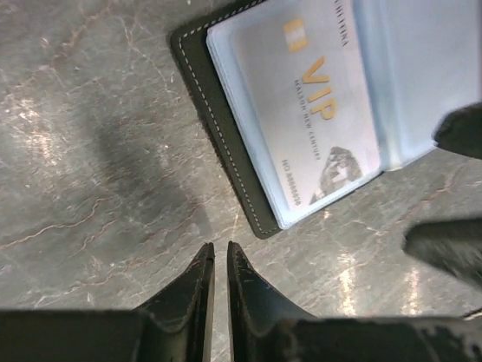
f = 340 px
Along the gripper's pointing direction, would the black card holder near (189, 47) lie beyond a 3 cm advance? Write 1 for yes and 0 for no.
1
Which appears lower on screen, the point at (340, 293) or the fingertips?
the point at (340, 293)
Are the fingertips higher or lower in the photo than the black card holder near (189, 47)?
lower
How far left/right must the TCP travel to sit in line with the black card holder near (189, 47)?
1.1 cm to the left
